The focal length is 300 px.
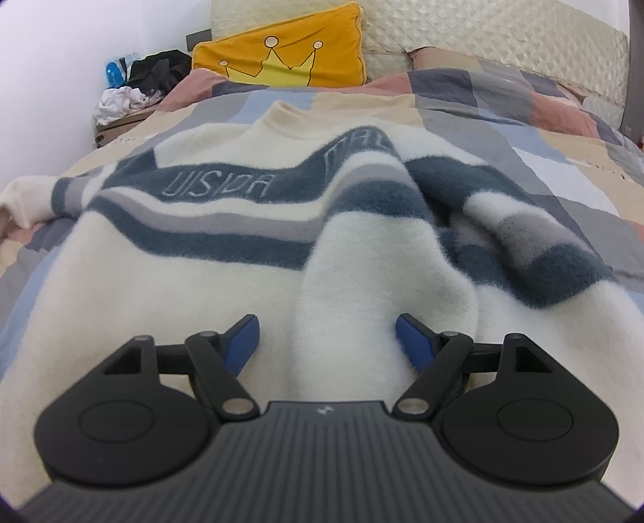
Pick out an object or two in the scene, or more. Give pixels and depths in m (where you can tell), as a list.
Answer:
- patchwork quilt [543, 133]: 0.573 m
- quilted headboard [483, 36]: 0.776 m
- large cream sweater [169, 281]
- yellow crown pillow [281, 60]: 0.853 m

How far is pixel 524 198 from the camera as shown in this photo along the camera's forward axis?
0.202 meters

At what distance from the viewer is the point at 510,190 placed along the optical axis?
0.209 m

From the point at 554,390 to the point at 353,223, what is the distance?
125mm

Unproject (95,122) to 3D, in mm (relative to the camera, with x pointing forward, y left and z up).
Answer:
(942, 1041, 561)

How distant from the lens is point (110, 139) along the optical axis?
0.961 metres

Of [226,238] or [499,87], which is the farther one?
[499,87]

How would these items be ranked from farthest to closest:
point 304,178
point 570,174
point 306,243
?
point 570,174, point 304,178, point 306,243

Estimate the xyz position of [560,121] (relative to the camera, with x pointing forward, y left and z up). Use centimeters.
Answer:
(57.7, -64.0, 34.7)

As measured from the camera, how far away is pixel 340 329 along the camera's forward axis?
133 mm

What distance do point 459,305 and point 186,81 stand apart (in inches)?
40.20

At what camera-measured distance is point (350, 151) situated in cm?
24.8

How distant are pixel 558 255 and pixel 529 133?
60.3 cm

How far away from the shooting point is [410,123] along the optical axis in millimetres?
535

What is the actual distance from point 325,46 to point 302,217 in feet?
2.837

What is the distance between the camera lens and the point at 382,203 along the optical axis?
0.545 feet

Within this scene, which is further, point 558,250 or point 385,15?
point 385,15

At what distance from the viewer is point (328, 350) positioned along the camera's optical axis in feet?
0.418
